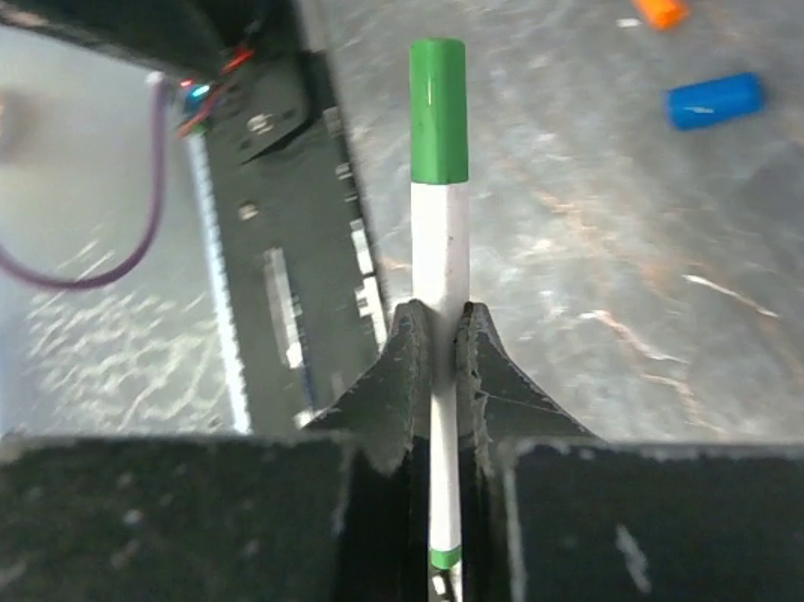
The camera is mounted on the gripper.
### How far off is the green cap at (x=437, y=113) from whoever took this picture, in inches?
5.3 in

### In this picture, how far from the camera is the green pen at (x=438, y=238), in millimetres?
141 mm

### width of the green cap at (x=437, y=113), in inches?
0.5 in

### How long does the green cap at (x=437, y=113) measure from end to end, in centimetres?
3.0 cm

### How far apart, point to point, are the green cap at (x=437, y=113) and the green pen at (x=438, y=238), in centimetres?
2.7 cm

